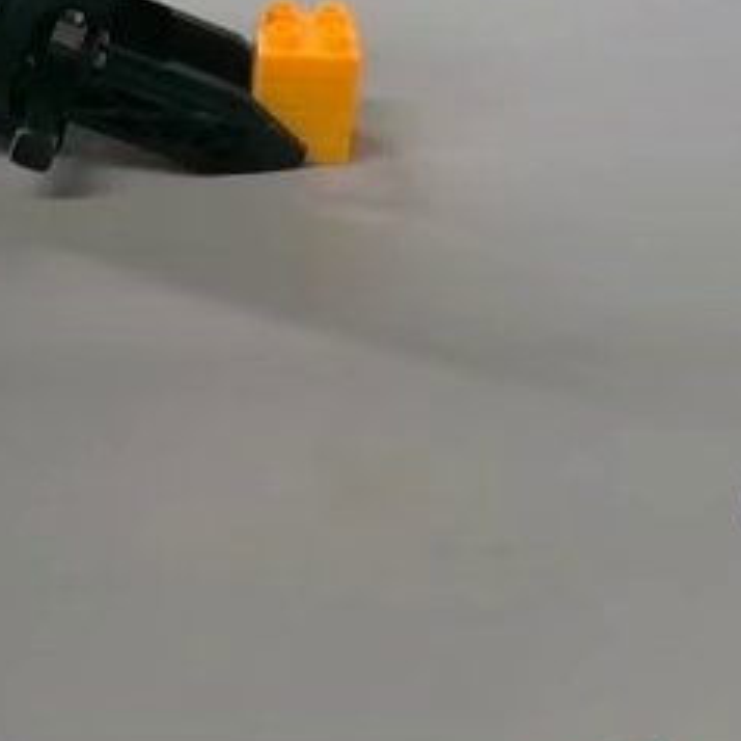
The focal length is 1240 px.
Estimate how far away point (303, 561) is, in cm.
25.8
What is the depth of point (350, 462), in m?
0.28
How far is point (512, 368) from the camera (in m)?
0.31
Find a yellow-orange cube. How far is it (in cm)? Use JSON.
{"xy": [309, 51], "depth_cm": 36.9}
